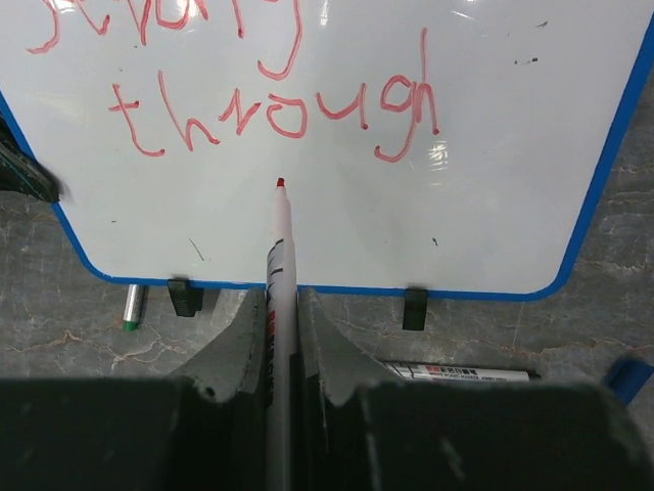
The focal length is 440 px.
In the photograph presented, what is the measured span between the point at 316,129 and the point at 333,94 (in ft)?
0.061

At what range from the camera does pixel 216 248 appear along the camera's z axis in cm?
26.5

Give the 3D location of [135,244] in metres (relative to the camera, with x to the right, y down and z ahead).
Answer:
(-0.121, 0.000, 0.270)

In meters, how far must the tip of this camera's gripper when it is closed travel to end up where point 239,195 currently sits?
0.106

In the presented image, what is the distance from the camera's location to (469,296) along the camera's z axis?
26.4cm

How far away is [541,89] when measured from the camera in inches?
7.37

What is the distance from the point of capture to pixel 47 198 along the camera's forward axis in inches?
9.52

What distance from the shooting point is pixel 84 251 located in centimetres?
27.8

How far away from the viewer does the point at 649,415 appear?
0.887ft

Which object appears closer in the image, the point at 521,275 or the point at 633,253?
the point at 521,275

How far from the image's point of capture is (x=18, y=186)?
9.58 inches

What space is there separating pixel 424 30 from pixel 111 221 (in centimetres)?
20.1

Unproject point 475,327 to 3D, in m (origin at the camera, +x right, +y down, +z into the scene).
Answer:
(0.094, 0.052, 0.288)

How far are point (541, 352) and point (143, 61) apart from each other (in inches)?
10.87

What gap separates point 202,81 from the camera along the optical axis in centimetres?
20.0

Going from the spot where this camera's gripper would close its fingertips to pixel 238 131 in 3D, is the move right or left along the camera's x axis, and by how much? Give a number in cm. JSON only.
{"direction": "left", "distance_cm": 3.0}

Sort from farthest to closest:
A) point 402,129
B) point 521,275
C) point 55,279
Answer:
point 55,279 → point 521,275 → point 402,129

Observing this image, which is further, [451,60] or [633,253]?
[633,253]

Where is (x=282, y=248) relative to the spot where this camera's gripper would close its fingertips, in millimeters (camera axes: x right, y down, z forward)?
(-2, -17, 4)

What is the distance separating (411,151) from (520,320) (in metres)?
0.142

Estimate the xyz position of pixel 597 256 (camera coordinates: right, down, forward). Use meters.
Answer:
(0.165, 0.007, 0.283)

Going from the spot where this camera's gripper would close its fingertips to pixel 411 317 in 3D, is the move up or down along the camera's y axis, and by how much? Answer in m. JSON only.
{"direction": "down", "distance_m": 0.025}

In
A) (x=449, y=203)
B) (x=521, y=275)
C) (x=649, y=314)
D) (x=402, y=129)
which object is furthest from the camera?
(x=649, y=314)

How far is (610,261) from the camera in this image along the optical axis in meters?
0.281

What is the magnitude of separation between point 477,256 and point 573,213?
0.161 ft

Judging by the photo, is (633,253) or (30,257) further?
(30,257)

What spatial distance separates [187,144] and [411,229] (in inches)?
4.92
